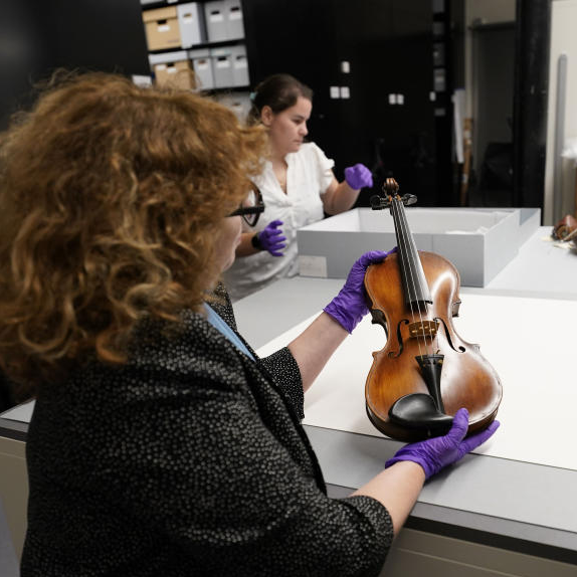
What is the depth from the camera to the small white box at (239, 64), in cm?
416.4
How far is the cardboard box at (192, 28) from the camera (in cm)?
416.8
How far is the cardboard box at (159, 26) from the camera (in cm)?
434.8
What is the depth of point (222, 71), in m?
4.223
